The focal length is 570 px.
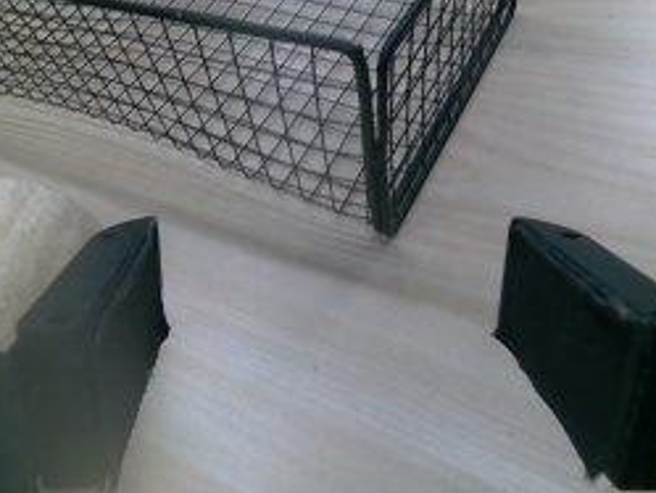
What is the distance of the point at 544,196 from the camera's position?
205mm

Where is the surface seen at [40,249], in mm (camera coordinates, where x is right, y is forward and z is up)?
(-80, 152, -1)

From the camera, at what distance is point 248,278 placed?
199mm

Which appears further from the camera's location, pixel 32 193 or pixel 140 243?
pixel 32 193

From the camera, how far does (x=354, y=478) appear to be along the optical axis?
157 mm

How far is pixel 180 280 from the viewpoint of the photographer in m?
0.202

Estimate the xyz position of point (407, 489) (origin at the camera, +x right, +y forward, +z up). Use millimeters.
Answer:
(20, 155, -63)

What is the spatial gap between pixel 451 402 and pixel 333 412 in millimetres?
34

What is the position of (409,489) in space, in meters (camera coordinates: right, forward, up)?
(0.021, 0.154, -0.063)

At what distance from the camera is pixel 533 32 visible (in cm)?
25.7

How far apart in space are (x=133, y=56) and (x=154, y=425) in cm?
19.9

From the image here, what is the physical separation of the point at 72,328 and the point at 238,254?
0.140m

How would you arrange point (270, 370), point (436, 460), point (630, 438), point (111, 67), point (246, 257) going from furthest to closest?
point (111, 67)
point (246, 257)
point (270, 370)
point (436, 460)
point (630, 438)

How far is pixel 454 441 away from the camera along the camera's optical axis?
0.160 metres

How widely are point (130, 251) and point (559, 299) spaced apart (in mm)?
64

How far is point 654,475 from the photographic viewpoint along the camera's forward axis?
7.7 cm

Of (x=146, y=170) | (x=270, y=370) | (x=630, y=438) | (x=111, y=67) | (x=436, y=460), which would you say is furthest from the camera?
(x=111, y=67)

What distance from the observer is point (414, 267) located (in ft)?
0.636

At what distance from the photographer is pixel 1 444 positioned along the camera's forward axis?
52mm

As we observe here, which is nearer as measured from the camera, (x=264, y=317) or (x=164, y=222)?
(x=264, y=317)

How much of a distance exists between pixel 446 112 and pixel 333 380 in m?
0.116

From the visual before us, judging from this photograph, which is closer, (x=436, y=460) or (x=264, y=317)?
(x=436, y=460)

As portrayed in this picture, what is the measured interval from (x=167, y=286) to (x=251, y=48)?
0.454 feet
